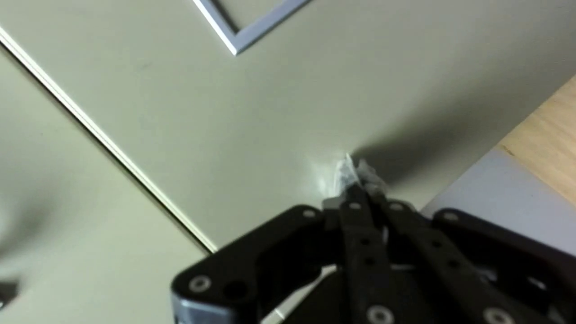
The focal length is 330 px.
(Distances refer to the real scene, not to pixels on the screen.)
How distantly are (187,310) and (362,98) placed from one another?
139 millimetres

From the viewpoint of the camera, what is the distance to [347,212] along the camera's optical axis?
0.403 ft

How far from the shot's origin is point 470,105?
18.4 centimetres

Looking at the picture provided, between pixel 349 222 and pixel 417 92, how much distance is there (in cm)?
10.2

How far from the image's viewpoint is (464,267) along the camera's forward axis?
0.087 meters

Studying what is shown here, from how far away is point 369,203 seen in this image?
0.135 metres

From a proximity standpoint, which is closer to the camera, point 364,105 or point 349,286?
point 349,286

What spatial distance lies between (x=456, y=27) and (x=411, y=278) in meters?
0.137

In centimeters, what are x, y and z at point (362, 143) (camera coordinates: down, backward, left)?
(-1.2, -18.9, -4.1)

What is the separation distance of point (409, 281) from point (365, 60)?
4.71 inches

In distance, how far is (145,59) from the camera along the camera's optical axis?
6.60 inches

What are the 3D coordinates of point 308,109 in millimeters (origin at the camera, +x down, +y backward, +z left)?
(-29, -180, -10)

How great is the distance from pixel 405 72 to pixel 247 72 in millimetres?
84

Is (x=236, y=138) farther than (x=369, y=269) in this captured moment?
Yes

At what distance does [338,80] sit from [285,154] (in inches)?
1.96

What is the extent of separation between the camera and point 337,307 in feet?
0.266

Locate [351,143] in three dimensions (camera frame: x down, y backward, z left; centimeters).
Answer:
(-1.2, -18.8, -3.5)

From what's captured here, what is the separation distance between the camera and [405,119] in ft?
0.607

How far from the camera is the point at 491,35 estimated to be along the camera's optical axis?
0.560 feet

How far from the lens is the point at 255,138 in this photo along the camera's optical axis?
18.4cm
